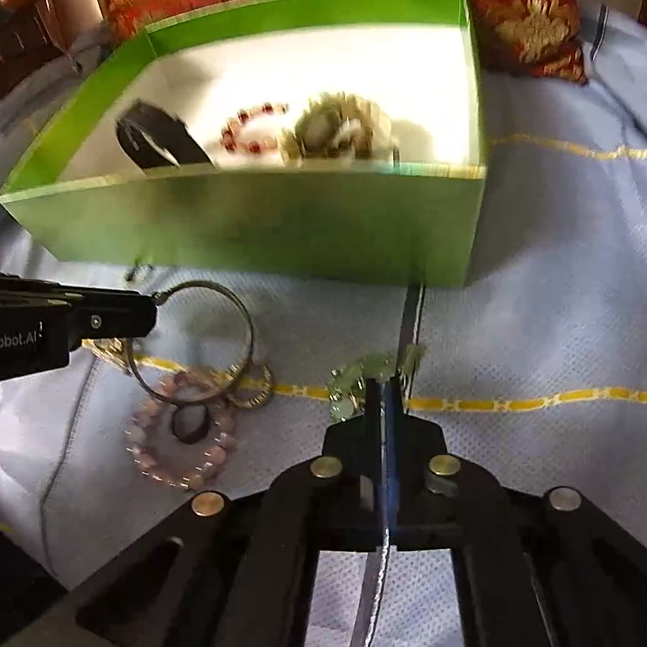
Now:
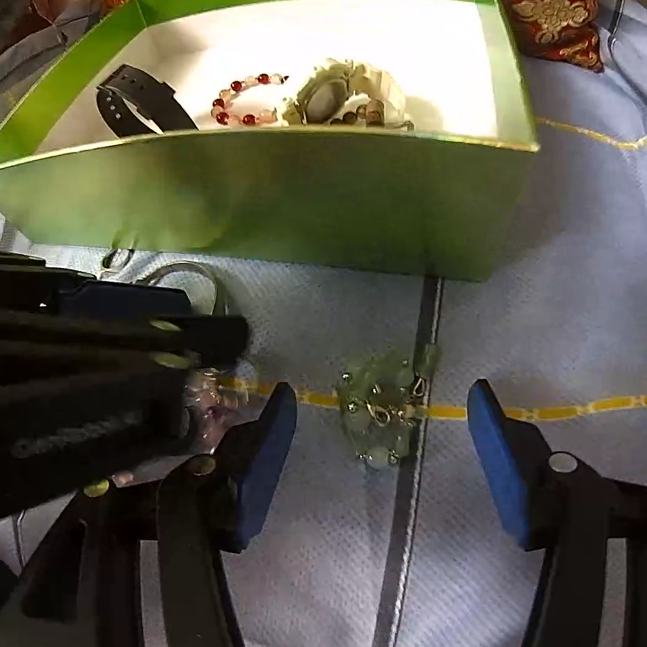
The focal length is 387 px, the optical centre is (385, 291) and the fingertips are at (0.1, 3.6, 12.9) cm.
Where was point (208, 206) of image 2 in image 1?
[219, 231]
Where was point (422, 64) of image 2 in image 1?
[412, 89]
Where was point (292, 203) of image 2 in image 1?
[290, 227]
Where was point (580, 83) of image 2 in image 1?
[564, 98]
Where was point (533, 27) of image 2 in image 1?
[516, 47]
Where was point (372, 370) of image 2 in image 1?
[356, 367]
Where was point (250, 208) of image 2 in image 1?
[255, 233]
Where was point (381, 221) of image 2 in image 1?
[367, 240]
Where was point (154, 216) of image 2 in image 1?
[171, 238]
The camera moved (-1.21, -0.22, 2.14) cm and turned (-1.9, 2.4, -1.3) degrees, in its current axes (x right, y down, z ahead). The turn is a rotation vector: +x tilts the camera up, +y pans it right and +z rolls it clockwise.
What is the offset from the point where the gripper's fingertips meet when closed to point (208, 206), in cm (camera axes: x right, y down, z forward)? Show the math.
In image 1: (219, 231)
Lens distortion: too large to triangulate
Estimated depth ≈ 12.7 cm
Right of the camera ≈ -6.4 cm
Down from the camera ≈ -3.0 cm
Offset = (right, down, depth) - fingertips = (-6.4, -3.0, 12.7) - (0.1, 3.6, 12.9) = (-6.5, -6.6, -0.2) cm
Would the fingertips close on that exact spot? no
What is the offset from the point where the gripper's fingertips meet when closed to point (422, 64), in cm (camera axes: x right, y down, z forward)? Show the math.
In image 1: (412, 89)
Lens distortion: too large to triangulate
Estimated depth ≈ 22.1 cm
Right of the camera ≈ 2.5 cm
Down from the camera ≈ -14.9 cm
Offset = (right, down, depth) - fingertips = (2.5, -14.9, 22.1) - (0.1, 3.6, 12.9) = (2.4, -18.5, 9.2) cm
Would the fingertips close on that exact spot? no
